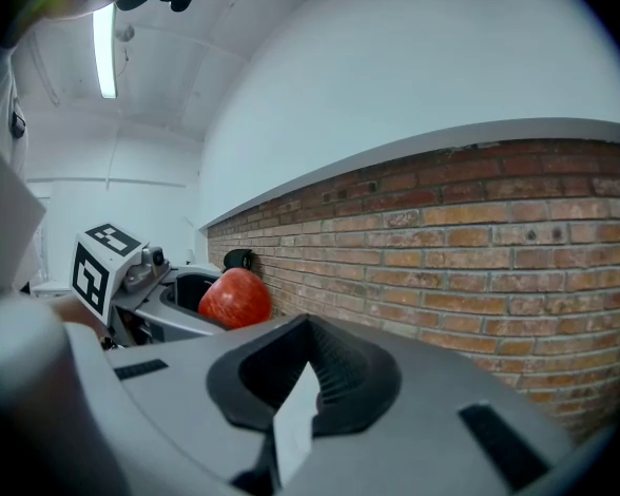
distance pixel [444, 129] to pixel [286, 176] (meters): 0.495
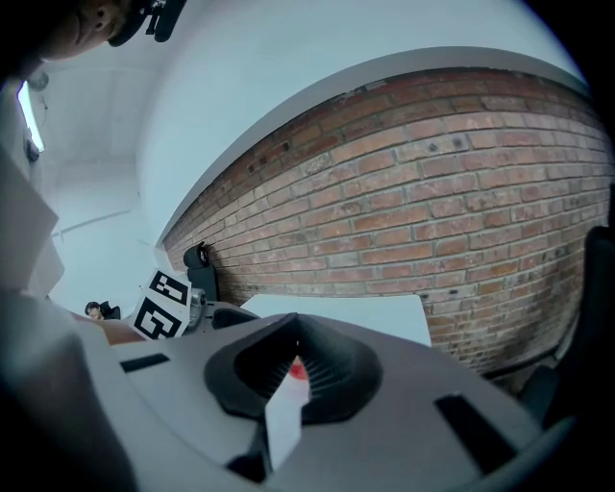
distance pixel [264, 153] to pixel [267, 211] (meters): 0.238
